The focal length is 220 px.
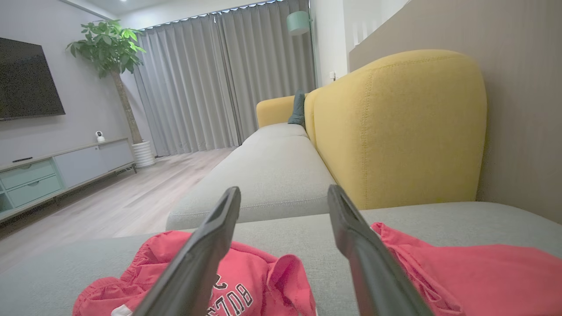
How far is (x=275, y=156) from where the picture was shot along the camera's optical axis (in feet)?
3.426

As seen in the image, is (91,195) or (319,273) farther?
(91,195)

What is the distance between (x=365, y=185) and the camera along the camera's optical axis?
0.554 metres

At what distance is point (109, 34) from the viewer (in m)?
2.734

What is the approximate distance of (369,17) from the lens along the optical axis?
1528mm

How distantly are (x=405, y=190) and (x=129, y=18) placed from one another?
4525 millimetres

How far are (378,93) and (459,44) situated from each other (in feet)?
1.080

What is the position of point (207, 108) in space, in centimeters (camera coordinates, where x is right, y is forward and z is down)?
(-125.5, 369.9, -114.9)

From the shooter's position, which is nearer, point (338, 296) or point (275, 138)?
point (338, 296)

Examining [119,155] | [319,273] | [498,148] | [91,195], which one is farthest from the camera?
[119,155]

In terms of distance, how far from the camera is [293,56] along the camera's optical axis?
3.454 meters

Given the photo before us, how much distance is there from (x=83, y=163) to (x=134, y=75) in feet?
6.980

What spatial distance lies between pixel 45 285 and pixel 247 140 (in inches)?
63.49

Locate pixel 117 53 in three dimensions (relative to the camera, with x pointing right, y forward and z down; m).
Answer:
(-2.219, 2.845, -1.653)

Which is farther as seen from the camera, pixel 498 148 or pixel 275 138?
pixel 275 138

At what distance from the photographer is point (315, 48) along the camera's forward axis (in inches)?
124.79

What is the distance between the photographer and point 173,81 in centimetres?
359.7

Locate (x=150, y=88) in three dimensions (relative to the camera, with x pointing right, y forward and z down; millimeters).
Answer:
(-2222, 3641, -1472)

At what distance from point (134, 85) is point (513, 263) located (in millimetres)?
4535

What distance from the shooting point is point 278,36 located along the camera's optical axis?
3.381 m

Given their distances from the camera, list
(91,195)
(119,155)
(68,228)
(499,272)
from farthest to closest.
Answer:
(119,155)
(91,195)
(68,228)
(499,272)

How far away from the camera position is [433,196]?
530 millimetres

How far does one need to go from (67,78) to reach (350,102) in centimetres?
344.6
